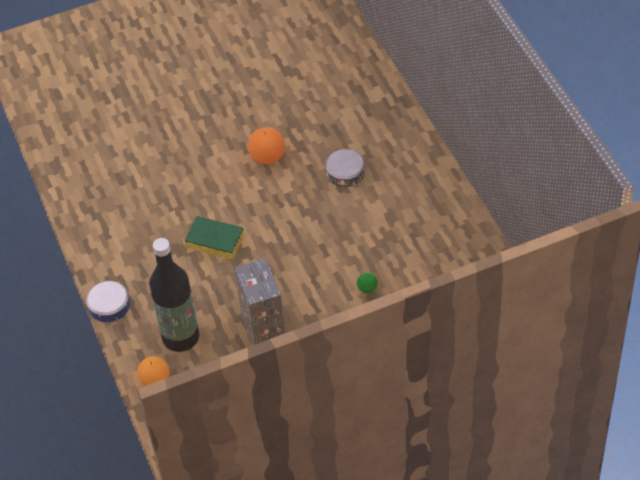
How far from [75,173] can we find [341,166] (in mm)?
585

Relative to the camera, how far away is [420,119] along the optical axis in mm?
3493

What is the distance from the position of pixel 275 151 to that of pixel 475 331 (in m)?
0.877

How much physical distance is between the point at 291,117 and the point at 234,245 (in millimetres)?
395

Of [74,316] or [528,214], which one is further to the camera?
[74,316]

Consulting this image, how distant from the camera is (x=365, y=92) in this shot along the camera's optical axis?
3.552 metres

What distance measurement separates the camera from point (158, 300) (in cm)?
301.5

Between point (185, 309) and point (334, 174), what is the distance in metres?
0.509

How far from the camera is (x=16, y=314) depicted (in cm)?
432.0

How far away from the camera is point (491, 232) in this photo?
129.43 inches

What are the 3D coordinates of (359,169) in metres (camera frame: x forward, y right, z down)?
(3.366, 0.084, -0.150)

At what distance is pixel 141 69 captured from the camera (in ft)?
11.919

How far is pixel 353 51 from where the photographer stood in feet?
11.919

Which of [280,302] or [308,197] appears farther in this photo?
[308,197]

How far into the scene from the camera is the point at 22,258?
4.439 metres

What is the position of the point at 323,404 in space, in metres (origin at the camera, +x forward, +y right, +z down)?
(2.643, 0.006, 0.276)

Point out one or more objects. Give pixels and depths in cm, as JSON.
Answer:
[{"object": "can", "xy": [345, 168], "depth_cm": 337.0}, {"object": "box", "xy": [259, 301], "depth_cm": 300.9}]
